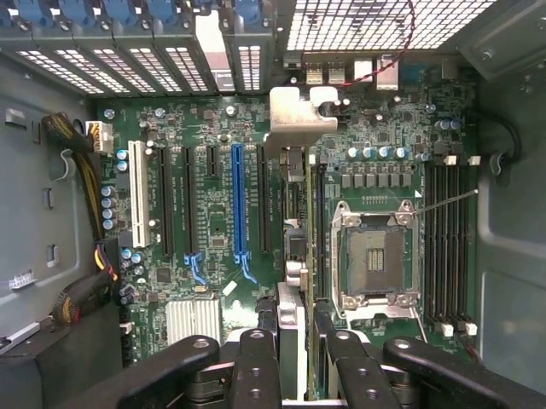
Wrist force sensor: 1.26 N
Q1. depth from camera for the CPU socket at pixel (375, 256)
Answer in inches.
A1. 11.4

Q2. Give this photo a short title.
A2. Gripper inside an open computer case

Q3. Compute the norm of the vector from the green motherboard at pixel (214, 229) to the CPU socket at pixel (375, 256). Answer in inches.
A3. 5.5

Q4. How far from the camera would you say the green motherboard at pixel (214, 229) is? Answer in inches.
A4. 11.2

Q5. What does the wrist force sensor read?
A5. The wrist force sensor reads 1.26 N.

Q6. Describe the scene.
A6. A black robotic gripper reaches into an open metal computer case. Inside is a green circuit board with a CPU socket on the right, long black slots beside it, and a blue slot and a white slot to the left. Bundled cables run along the left side, and perforated metal panels line the top.

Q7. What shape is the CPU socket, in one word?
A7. Rectangular

